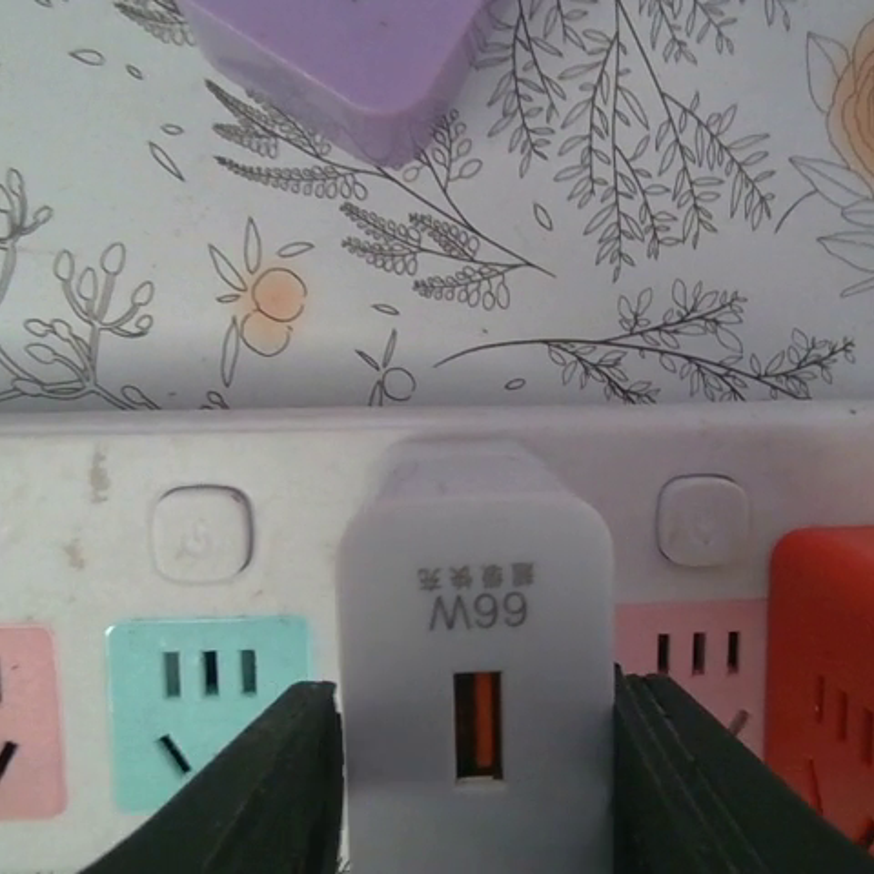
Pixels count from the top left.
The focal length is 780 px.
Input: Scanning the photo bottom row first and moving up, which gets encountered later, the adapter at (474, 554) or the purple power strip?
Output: the purple power strip
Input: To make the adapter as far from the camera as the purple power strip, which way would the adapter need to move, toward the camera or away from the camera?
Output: away from the camera
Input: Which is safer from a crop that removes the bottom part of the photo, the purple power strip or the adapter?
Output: the purple power strip
